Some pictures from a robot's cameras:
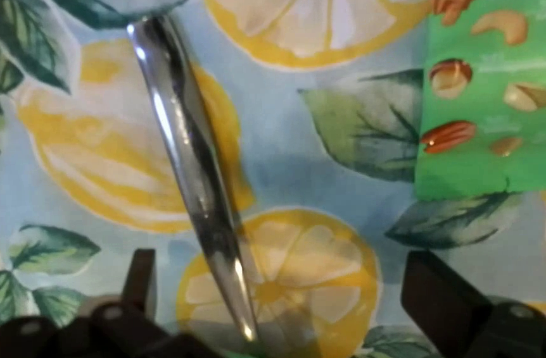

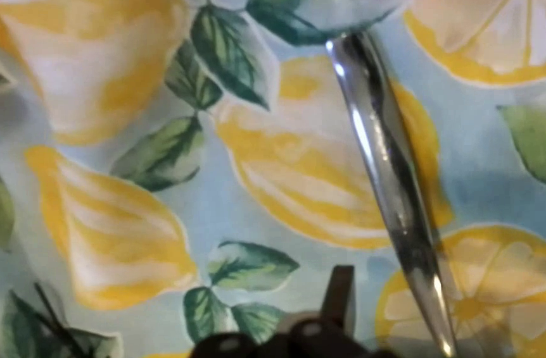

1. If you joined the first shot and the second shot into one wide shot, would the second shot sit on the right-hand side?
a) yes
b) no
b) no
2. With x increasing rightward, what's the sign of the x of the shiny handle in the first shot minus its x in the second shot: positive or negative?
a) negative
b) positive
a) negative
